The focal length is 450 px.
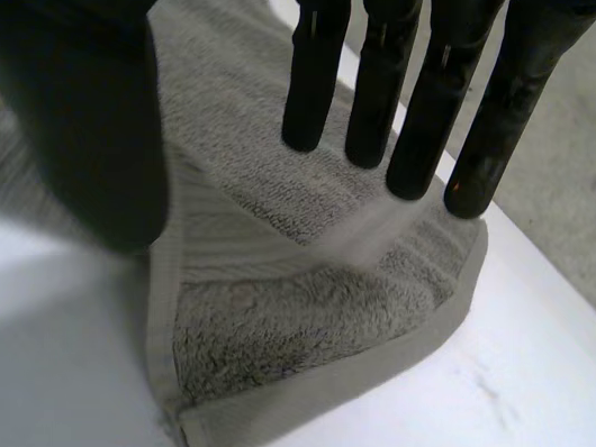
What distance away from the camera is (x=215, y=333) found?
0.550 ft

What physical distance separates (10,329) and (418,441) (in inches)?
6.60

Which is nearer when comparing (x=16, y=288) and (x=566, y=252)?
(x=16, y=288)

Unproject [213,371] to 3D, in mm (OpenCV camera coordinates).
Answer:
(-30, 53, 159)

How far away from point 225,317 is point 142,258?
39 millimetres

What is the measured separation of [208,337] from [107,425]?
47 millimetres

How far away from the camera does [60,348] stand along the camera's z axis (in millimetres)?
133

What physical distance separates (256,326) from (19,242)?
0.09 meters

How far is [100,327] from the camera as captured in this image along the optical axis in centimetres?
14.5

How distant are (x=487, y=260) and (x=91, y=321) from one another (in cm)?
36.7

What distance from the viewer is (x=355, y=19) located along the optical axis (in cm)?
64.0

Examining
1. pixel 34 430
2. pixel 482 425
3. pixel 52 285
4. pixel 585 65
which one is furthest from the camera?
pixel 585 65

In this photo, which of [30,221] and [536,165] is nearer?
[30,221]

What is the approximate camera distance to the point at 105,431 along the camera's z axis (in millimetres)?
126

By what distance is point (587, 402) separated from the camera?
1.110 feet

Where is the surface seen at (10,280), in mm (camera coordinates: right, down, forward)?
(-88, 17, 138)

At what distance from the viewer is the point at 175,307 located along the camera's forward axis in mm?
167

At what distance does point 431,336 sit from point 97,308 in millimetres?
179

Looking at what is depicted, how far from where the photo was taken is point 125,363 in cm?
14.2

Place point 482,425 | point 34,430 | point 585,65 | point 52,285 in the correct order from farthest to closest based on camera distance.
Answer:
point 585,65, point 482,425, point 52,285, point 34,430

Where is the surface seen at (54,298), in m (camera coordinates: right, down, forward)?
(-0.077, 0.024, 0.143)

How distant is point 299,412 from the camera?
16.8cm

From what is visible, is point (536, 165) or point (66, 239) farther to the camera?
point (536, 165)
